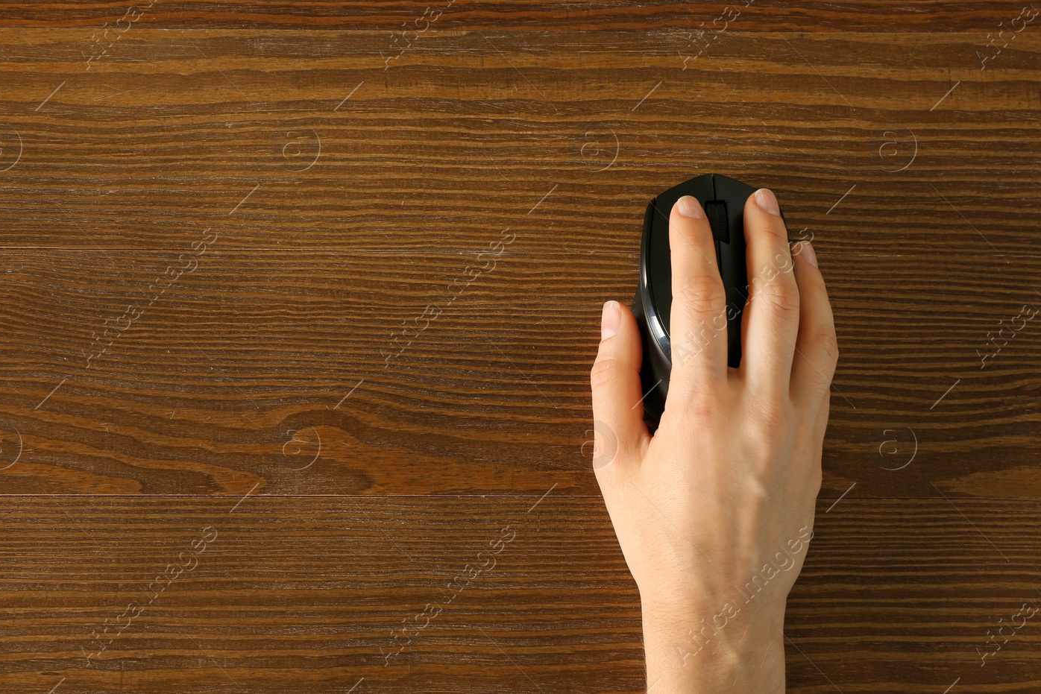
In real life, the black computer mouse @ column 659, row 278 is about 10.8 cm long.
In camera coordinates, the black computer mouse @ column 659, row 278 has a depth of 42.3 cm.
